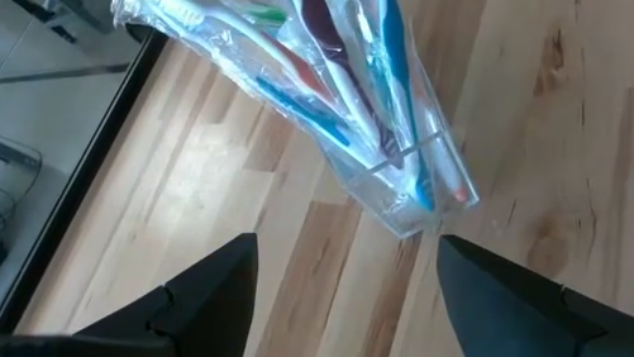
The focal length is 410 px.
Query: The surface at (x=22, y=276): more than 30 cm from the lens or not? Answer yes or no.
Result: Yes.
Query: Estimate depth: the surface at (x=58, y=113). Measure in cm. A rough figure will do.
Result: 287 cm.
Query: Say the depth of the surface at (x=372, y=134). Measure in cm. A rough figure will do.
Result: 20 cm.
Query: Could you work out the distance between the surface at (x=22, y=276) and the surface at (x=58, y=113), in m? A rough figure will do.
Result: 2.93 m.
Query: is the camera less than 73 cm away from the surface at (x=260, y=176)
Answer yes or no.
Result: Yes.
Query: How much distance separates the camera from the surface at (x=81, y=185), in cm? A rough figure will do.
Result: 47 cm.
